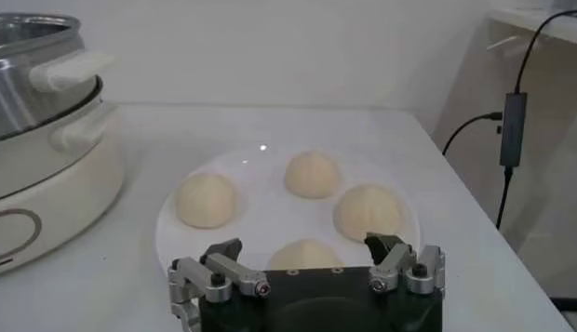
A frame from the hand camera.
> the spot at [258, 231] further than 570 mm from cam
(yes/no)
no
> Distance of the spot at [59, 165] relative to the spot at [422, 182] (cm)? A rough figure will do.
48 cm
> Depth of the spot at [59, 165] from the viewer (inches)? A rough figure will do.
13 in
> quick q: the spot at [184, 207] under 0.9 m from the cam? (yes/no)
yes
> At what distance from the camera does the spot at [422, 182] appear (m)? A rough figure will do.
0.48 m
